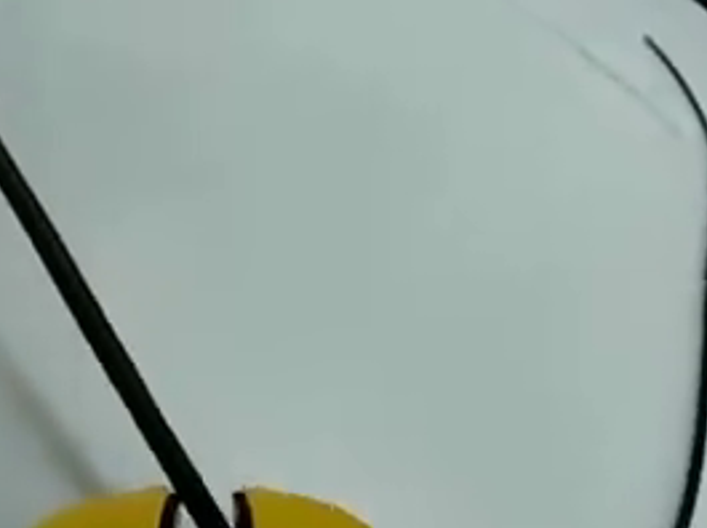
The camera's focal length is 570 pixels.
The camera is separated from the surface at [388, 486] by 16.5 cm.
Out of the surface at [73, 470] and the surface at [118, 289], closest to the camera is the surface at [73, 470].
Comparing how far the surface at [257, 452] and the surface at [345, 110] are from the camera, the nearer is the surface at [257, 452].
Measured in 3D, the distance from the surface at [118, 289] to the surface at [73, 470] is 6.3 cm.
